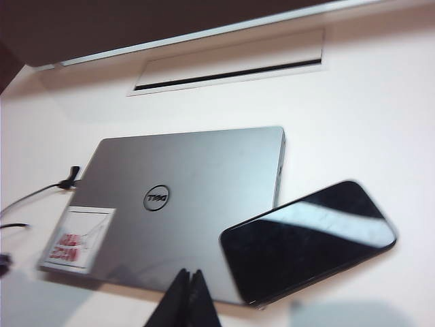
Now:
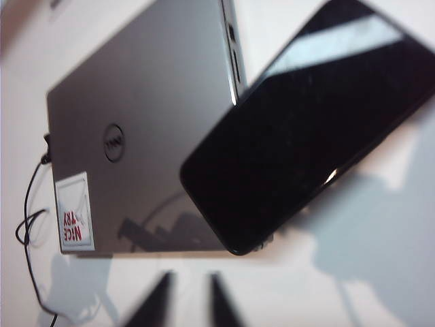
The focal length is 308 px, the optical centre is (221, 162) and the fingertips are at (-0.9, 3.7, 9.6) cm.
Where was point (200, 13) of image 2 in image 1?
[265, 151]
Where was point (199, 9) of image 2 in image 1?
[265, 149]
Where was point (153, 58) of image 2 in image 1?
[218, 161]
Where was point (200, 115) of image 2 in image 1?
[241, 207]
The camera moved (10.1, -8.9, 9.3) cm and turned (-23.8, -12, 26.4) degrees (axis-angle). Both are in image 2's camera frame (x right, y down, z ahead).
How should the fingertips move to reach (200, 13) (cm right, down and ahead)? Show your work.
In image 1: (265, 151)
Lens distortion: small
Without the rotation = (265, 151) rotated by (23.8, 12, -26.4) degrees = (298, -27)
Disparity in x = 298 − 200 = 98 px
Pixels from centre = 298 − 221 = 77 px
Depth = (focal length × move right − pixels from centre × move ahead) / disparity = (308 × 10.1 − 77 × 9.3) / 98 = (3110.8 − 716.1) / 98 = 2394.7 / 98 = 24.4 cm
Right of the camera = (x − centre x) × depth / focal length = (200 − 221) × 24.4 / 308 = -1.7 cm
Down from the camera = (y − centre y) × depth / focal length = (13 − 162) × 24.4 / 308 = -11.8 cm
From the fingertips = (right, down, depth) − fingertips = (-1.7, -11.8, 24.4) − (-0.9, 3.7, 9.6) = (-0.8, -15.5, 14.8) cm
Would the fingertips close on that exact spot? no
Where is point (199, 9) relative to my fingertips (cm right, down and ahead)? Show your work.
In image 1: (265, 149)
Lens distortion: small
Without the rotation = (265, 149) rotated by (23.8, 12, -26.4) degrees = (297, -30)
Disparity in x = 297 − 199 = 98 px
Pixels from centre = 297 − 221 = 76 px
Depth = (focal length × move right − pixels from centre × move ahead) / disparity = (308 × 10.1 − 76 × 9.3) / 98 = (3110.8 − 706.8) / 98 = 2404 / 98 = 24.5 cm
Right of the camera ≈ -1.7 cm
Down from the camera ≈ -12.0 cm
From the fingertips = (right, down, depth) − fingertips = (-1.7, -12.0, 24.5) − (-0.9, 3.7, 9.6) = (-0.8, -15.7, 14.9) cm
Would the fingertips close on that exact spot? no
